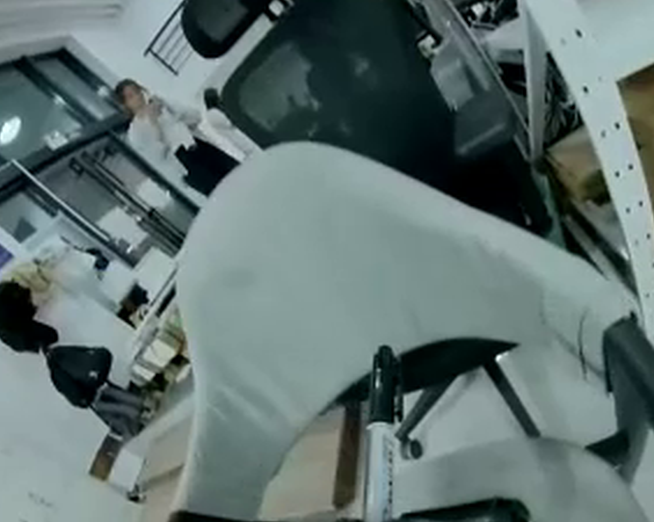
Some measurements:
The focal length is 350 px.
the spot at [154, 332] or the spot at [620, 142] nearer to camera the spot at [620, 142]
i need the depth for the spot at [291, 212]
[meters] 0.333 m
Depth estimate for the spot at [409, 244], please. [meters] 0.277 m
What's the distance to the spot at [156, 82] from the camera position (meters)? 5.625 m
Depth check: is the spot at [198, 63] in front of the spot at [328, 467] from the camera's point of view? no
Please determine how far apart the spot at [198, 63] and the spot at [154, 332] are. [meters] 5.496 m
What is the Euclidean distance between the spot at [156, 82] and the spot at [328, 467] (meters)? 6.610 m
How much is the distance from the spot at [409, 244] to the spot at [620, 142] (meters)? 0.314 m
